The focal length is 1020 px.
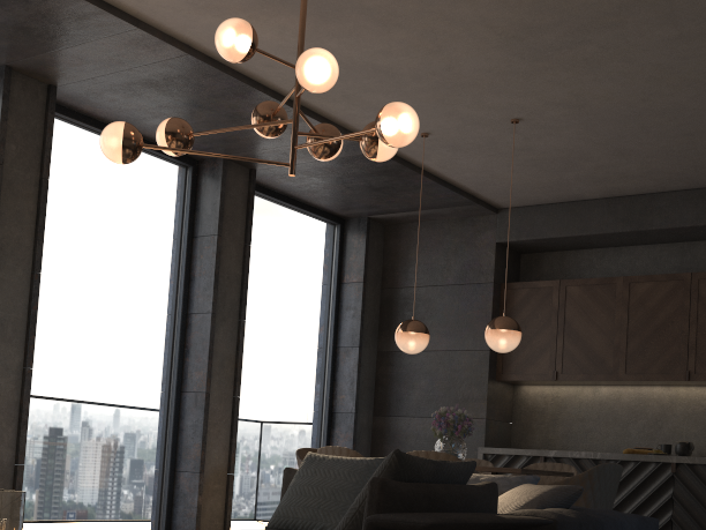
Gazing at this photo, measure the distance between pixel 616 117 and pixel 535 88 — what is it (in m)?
0.70

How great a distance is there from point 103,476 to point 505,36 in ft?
13.2

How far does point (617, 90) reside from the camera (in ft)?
20.5

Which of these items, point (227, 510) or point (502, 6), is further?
point (227, 510)

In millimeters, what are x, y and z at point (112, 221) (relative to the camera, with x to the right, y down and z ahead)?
(-1707, -300, 7413)

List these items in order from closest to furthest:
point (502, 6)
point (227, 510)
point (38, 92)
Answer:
1. point (502, 6)
2. point (38, 92)
3. point (227, 510)

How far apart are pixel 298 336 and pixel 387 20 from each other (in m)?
4.00

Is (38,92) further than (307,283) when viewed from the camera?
No

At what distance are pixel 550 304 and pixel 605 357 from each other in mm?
690

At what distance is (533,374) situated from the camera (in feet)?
28.4

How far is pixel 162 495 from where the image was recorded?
7567mm

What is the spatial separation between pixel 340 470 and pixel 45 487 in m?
2.70

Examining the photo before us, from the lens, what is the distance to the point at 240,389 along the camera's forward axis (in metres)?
7.92

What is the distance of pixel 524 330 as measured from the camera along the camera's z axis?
8.81 meters

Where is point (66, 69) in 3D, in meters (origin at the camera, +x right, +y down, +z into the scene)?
(-1.74, -1.16, 6.46)

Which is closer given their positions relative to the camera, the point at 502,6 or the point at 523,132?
the point at 502,6

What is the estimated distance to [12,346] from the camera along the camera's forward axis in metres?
6.33

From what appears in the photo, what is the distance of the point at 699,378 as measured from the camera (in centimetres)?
783

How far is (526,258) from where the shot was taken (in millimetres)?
9335

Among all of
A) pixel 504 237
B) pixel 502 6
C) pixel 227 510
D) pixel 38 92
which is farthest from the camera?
pixel 504 237

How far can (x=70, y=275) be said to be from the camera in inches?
279

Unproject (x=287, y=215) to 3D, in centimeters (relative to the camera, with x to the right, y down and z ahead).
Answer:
(-56, -42, 901)

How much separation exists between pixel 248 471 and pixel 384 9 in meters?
4.32
